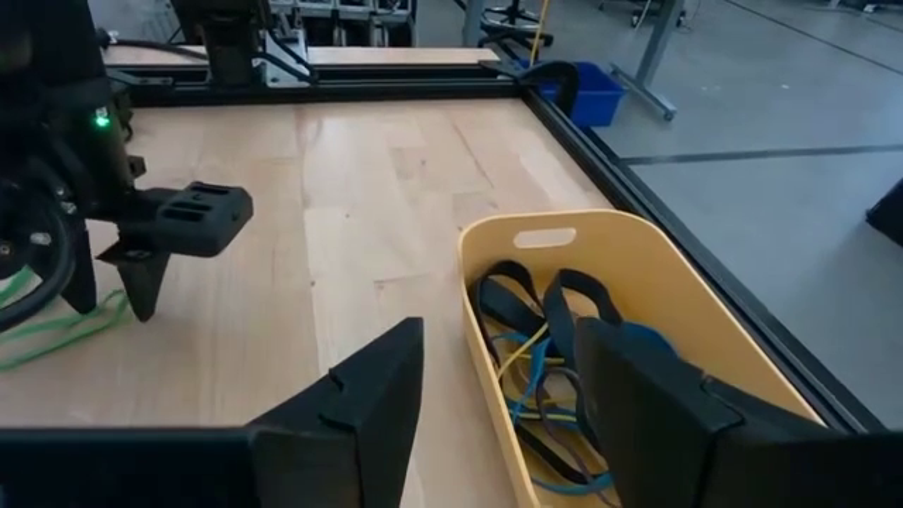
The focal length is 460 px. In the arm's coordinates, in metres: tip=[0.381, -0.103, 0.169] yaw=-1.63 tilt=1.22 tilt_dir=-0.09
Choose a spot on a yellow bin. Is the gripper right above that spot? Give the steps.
Yellow bin: pixel (618, 249)
Where the gripper would land: below the image
Offset right in the image ≈ 0.116 m
Offset up in the image ≈ 0.182 m
Image right, in the arm's axes = (cos(yaw), sin(yaw)) = (cos(-1.63), sin(-1.63)) = (-0.059, -0.998)
Image up, in the arm's axes = (-sin(yaw), cos(yaw)) = (0.998, -0.059)
Move = offset right × image right + offset up × image up = 0.116 × (-0.059, -0.998) + 0.182 × (0.998, -0.059) = (0.175, -0.127) m
New position = tip + move = (0.381, -0.103) + (0.175, -0.127) = (0.556, -0.230) m
Distance to move = √(0.175² + (-0.127)²) = 0.216 m
Lined up (within 0.02 m)? 0.216 ≥ 0.02, so no
